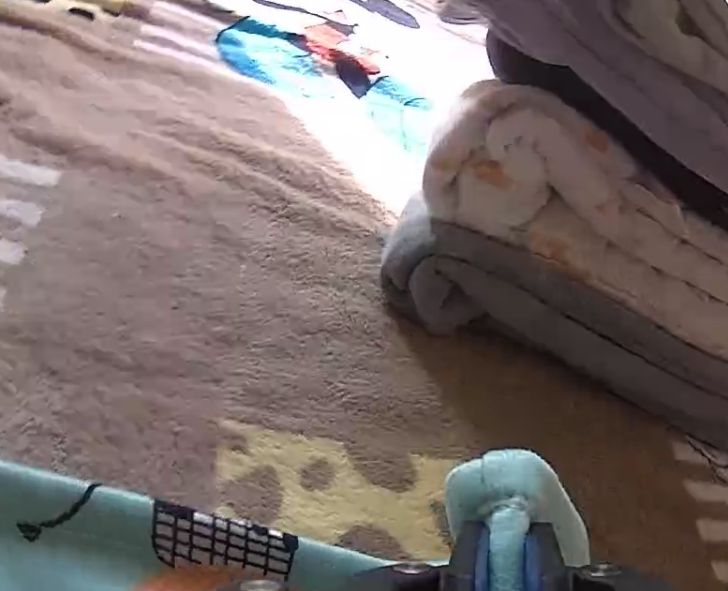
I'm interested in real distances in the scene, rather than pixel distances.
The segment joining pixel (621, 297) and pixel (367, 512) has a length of 13.5 centimetres.
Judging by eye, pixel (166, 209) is 25.9 centimetres from the camera.
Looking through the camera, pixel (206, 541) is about 15.7 centimetres away.
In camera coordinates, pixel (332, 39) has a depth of 44.7 centimetres.
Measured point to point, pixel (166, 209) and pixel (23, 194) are 5.7 centimetres apart.
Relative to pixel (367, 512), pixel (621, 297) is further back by 6.4 centimetres.
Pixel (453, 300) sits 27.1 centimetres from the camera.
